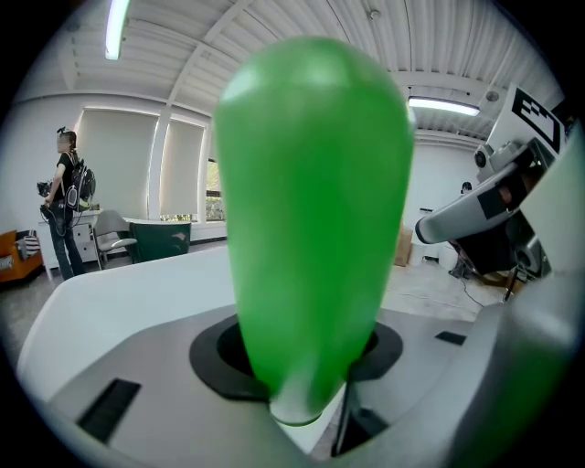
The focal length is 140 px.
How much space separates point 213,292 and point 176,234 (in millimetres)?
2074

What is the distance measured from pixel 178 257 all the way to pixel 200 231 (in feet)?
8.055

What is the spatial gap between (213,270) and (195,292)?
0.485ft

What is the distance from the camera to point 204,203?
257.3 centimetres

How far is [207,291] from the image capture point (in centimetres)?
34.0

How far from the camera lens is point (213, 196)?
286.5 cm

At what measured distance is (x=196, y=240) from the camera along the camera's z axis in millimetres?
2484

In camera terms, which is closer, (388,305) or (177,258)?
(177,258)

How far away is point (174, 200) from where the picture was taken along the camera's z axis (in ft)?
6.874

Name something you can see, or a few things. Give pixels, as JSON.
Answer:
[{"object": "bottle", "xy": [311, 210]}]

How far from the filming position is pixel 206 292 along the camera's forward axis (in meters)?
0.333

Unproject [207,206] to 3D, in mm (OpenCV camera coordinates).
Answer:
(-1898, -609, 2769)

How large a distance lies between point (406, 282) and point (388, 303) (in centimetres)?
63.7

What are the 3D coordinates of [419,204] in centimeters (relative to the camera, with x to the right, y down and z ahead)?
(258.2, -59.1, 218.4)

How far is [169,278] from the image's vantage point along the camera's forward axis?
1.149 feet

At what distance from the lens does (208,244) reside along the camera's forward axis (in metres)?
2.541
